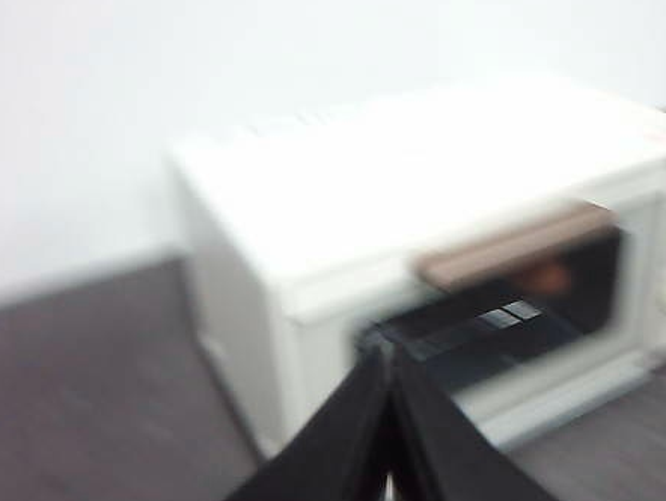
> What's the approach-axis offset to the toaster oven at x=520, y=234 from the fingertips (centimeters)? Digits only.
25.9
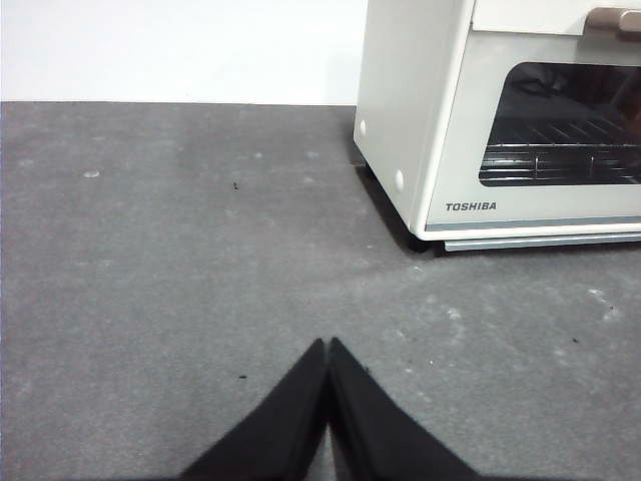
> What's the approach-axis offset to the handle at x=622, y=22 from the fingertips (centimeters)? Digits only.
17.6
